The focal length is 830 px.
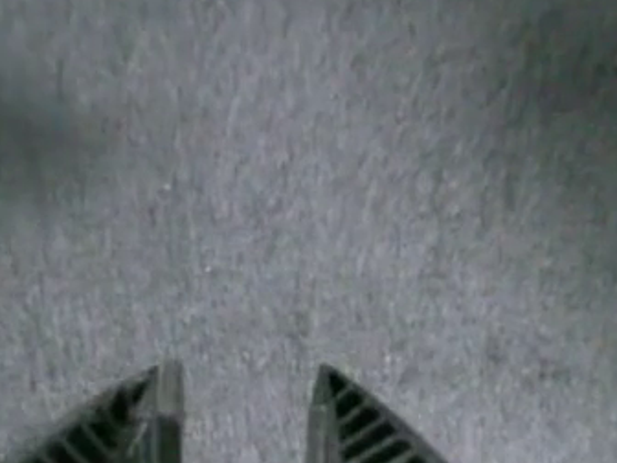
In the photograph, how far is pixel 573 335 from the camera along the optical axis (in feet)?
0.624

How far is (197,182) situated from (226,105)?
18 mm

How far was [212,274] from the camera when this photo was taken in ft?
0.603

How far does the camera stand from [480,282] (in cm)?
18.7

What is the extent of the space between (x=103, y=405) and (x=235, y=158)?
0.255ft

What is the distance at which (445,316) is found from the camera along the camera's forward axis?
0.618 feet

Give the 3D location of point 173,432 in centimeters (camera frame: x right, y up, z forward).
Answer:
(-1.9, -2.9, 11.5)

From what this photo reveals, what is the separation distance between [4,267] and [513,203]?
0.370 ft

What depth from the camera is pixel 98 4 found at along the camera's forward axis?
0.172m

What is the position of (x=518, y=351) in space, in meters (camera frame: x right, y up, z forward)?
(0.047, -0.027, 0.191)

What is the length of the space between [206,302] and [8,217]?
4.8cm

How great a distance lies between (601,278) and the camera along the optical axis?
18.8 centimetres

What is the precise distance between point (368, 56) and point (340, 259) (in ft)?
0.143

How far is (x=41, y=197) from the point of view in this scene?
7.04 inches

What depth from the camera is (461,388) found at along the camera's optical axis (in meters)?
0.192

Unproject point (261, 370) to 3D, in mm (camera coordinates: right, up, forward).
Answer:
(-11, -32, 189)

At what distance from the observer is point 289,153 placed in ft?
0.588

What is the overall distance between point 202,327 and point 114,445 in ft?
0.257
